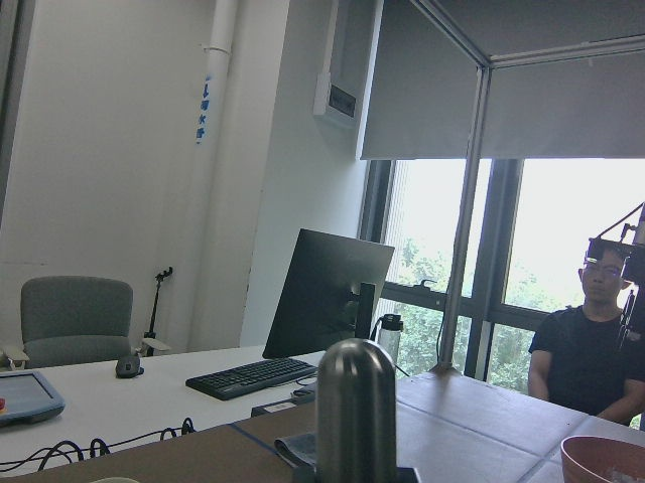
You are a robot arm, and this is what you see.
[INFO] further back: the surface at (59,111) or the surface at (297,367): the surface at (59,111)
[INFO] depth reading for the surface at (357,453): 0.13 m
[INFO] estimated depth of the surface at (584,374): 1.91 m
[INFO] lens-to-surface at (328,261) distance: 1.20 m
